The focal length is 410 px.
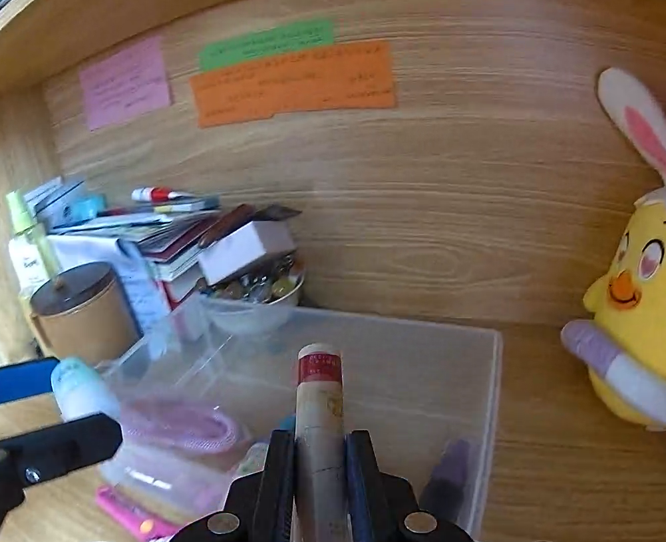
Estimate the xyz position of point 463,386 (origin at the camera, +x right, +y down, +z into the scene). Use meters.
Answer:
(0.100, 0.085, 0.292)

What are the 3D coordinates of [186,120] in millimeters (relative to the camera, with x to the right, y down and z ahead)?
(-157, -172, 414)

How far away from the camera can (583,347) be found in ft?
0.80

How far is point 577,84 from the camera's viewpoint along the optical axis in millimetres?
278

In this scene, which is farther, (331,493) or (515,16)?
(515,16)

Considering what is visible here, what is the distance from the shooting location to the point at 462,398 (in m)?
0.30

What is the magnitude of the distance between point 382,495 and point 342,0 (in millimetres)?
374

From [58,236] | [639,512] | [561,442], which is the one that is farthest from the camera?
[58,236]

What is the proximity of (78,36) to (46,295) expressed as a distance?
0.917ft

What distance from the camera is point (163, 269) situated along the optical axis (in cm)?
37.0

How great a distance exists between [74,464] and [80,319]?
0.25m

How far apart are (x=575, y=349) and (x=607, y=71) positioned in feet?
0.74

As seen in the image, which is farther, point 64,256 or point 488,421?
point 64,256

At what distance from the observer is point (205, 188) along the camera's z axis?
1.463 ft

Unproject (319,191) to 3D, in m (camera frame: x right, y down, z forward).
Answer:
(-0.013, -0.080, 0.406)

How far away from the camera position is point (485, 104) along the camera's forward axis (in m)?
0.32

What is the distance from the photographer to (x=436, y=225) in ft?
1.25

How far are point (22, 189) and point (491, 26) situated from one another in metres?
0.57

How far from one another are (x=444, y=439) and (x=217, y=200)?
0.34 meters

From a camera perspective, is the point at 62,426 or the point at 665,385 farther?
the point at 665,385

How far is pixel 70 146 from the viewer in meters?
0.47

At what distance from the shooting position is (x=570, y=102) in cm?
28.8

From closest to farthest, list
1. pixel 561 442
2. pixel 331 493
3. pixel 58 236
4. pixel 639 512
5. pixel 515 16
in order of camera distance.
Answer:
pixel 331 493 → pixel 639 512 → pixel 561 442 → pixel 515 16 → pixel 58 236
